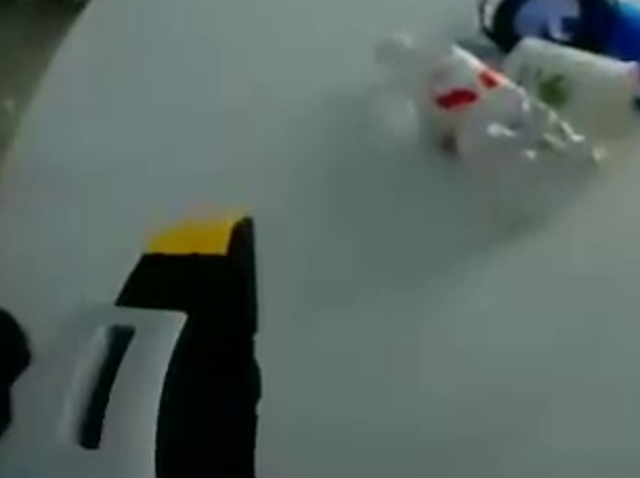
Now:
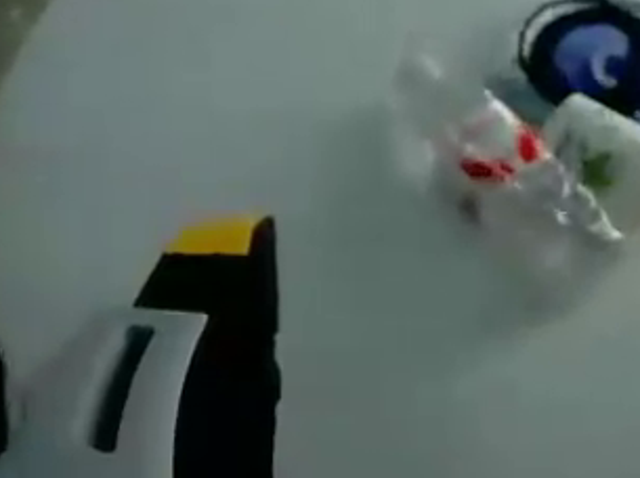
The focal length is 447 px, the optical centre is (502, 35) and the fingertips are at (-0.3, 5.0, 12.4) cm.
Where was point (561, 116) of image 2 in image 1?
[516, 54]
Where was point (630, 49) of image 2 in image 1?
[581, 8]
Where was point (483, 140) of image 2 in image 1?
[449, 79]
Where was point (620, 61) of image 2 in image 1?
[574, 20]
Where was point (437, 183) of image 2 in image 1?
[421, 134]
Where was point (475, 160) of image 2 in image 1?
[443, 94]
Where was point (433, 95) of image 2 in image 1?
[408, 60]
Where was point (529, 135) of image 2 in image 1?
[489, 70]
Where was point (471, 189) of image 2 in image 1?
[447, 125]
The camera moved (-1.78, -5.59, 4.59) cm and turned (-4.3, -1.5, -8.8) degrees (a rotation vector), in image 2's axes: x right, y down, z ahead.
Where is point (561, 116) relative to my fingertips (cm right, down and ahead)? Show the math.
Same point in image 1: (516, 54)
Lens distortion: small
Without the rotation = (516, 54) rotated by (4.3, 1.5, 8.8) degrees = (527, 23)
Shift in y = 23 - 116 = -93 px
Pixels from centre = 23 - 35 = -12 px
Depth = (focal length · move down - pixels from centre · move ahead) / shift = (447 · (-5.59) - (-12) · 4.59) / (-93) = (-2498.73 - (-55.08)) / (-93) = -2443.65 / (-93) = 26.3 cm
Right of the camera ≈ 3.5 cm
Down from the camera ≈ 4.9 cm
Offset = (right, down, depth) - fingertips = (3.5, 4.9, 26.3) - (-0.3, 5.0, 12.4) = (3.8, -0.1, 13.9) cm
Between the fingers? no
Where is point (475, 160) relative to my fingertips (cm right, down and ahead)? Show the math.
Same point in image 1: (443, 94)
Lens distortion: small
Without the rotation = (443, 94) rotated by (4.3, 1.5, 8.8) degrees = (449, 51)
Shift in y = 51 - 160 = -109 px
Pixels from centre = 51 - 35 = 16 px
Depth = (focal length · move down - pixels from centre · move ahead) / shift = (447 · (-5.59) - 16 · 4.59) / (-109) = (-2498.73 - 73.44) / (-109) = -2572.17 / (-109) = 23.6 cm
Right of the camera ≈ -1.5 cm
Down from the camera ≈ 6.8 cm
Offset = (right, down, depth) - fingertips = (-1.5, 6.8, 23.6) - (-0.3, 5.0, 12.4) = (-1.2, 1.8, 11.2) cm
Between the fingers? no
